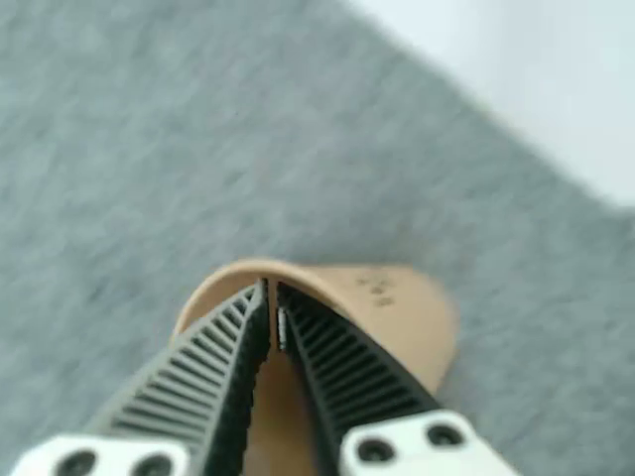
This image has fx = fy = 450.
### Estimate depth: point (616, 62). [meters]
Depth: 0.232 m.

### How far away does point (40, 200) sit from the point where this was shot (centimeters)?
Its depth is about 19.5 cm.

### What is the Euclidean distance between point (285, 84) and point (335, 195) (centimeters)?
roughly 6.7 cm

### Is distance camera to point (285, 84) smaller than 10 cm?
no

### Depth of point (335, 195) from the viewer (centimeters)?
I'd estimate 23.5 cm.

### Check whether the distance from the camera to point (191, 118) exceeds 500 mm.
no

